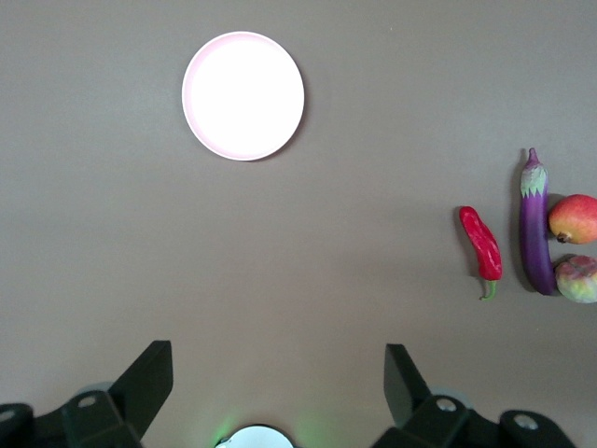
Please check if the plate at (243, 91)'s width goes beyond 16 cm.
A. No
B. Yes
B
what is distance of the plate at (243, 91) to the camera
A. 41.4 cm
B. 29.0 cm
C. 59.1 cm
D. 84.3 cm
C
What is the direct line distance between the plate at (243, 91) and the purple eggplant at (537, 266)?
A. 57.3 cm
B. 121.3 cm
A
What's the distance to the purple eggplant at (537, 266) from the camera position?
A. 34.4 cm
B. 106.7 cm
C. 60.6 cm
C
